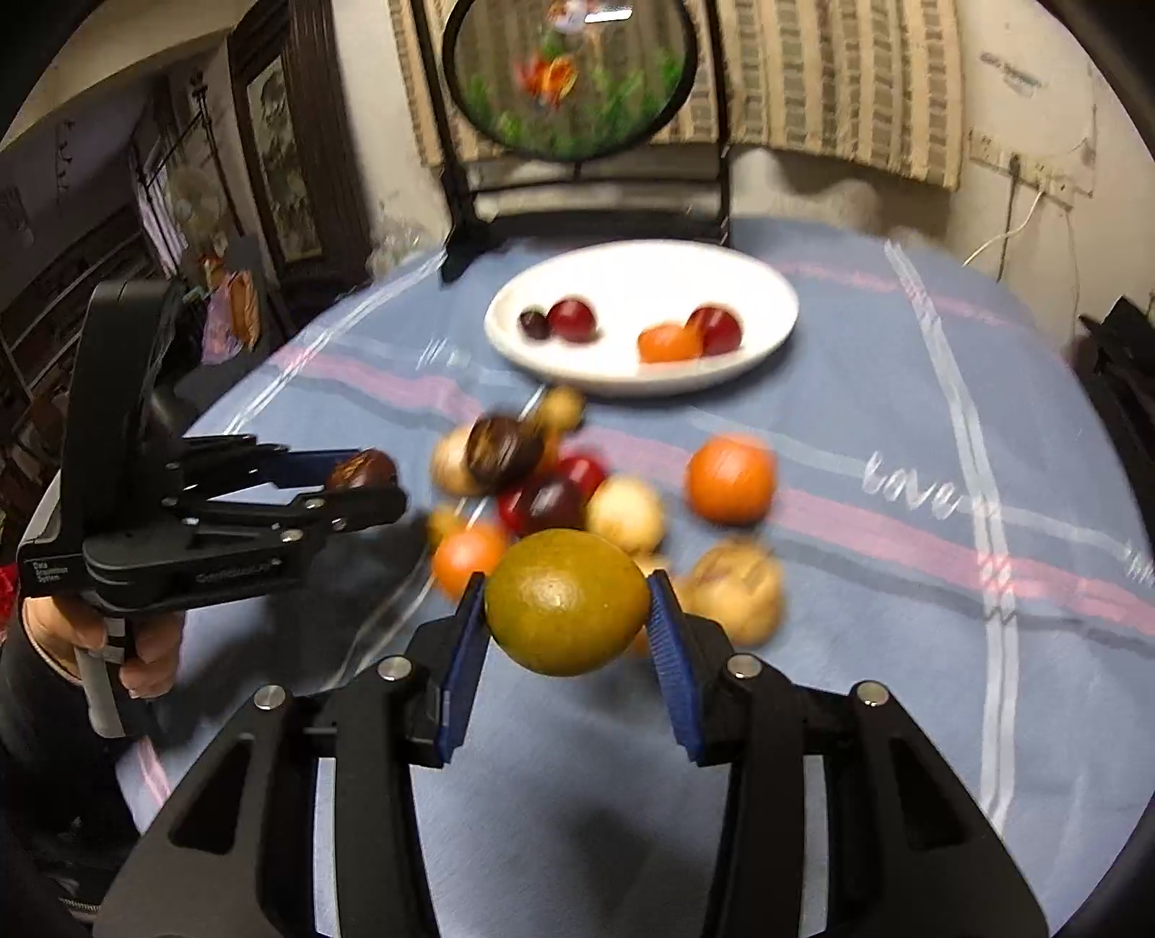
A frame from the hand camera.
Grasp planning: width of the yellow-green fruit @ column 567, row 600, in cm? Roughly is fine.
3 centimetres
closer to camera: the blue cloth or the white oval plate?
The blue cloth
